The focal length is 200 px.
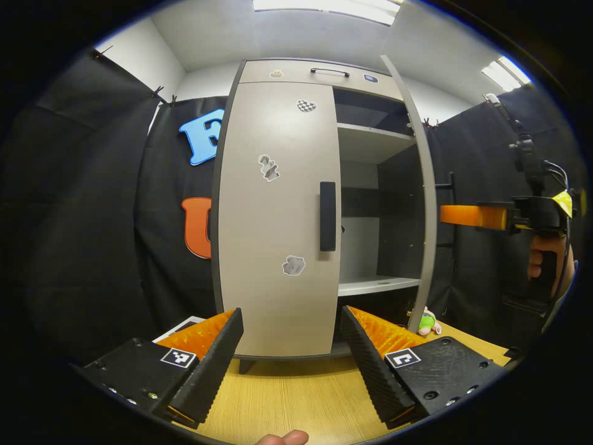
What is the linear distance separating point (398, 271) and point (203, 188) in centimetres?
83.1

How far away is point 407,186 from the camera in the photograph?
1.628ft

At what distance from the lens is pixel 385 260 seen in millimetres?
636

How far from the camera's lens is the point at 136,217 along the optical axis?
2.168 feet

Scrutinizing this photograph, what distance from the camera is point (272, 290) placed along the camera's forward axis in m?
0.371

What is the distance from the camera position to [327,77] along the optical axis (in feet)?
1.265

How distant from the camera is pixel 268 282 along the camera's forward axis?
0.370 m

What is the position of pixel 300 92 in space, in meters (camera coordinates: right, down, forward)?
(0.009, -0.352, 0.375)

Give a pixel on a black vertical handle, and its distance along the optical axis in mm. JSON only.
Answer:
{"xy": [327, 216], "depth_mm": 344}

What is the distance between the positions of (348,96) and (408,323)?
75.9 cm

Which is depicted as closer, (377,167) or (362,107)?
(362,107)

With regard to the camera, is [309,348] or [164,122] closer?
[309,348]

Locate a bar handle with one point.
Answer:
(329, 71)

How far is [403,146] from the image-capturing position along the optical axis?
463mm

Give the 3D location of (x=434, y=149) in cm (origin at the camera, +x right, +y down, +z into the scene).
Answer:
(90.2, -54.6, 98.1)

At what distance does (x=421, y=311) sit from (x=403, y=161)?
49.1 cm

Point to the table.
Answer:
[287, 395]

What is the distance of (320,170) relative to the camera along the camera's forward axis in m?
0.374

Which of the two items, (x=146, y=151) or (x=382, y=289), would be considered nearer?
(x=382, y=289)

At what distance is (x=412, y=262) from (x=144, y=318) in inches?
41.35

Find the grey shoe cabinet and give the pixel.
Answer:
(287, 71)

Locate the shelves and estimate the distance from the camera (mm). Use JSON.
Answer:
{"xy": [377, 285], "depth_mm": 446}
